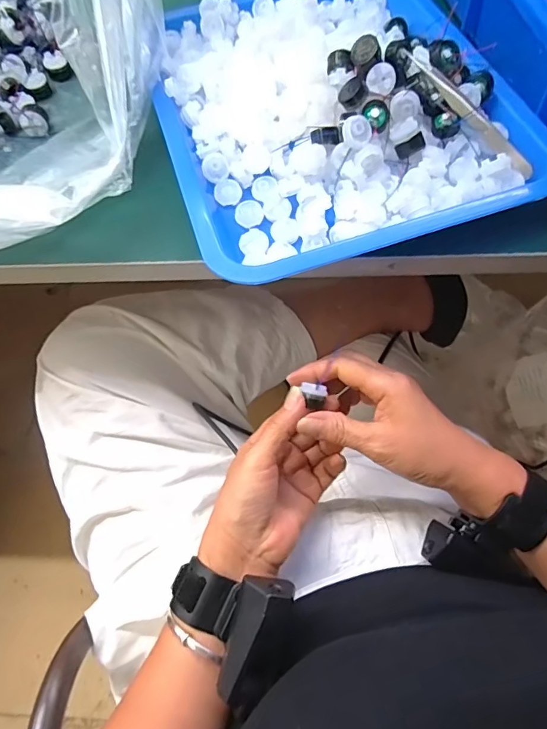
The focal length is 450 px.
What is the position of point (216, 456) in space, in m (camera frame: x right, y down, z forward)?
(-0.057, 0.093, 0.450)

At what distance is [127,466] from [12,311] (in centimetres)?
117.4

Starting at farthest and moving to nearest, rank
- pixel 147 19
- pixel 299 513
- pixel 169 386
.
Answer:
pixel 169 386 > pixel 147 19 > pixel 299 513

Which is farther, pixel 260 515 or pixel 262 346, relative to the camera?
pixel 262 346

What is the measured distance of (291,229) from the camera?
1.091ft

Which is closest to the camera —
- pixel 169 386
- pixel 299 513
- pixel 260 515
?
pixel 260 515

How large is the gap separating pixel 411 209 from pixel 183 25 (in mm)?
289

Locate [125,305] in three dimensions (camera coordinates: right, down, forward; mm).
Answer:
(-153, -60, 477)

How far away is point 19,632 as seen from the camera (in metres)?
0.92

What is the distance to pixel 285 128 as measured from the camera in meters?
0.36

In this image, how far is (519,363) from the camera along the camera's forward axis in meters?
0.63

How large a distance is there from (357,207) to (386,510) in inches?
9.67

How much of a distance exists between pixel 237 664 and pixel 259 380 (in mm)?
298

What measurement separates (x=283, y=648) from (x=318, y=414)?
0.486ft

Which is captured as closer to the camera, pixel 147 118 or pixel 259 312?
pixel 147 118

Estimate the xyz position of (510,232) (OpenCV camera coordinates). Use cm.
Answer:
(17.0, -9.3, 32.0)

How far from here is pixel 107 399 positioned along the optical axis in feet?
1.40

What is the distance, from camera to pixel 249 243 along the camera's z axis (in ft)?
1.07

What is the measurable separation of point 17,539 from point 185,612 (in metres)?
1.05

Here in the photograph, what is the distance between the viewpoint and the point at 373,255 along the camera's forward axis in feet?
1.06

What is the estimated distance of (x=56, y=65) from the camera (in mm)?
452

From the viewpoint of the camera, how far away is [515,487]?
29.5 cm

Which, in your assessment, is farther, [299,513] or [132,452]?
[132,452]
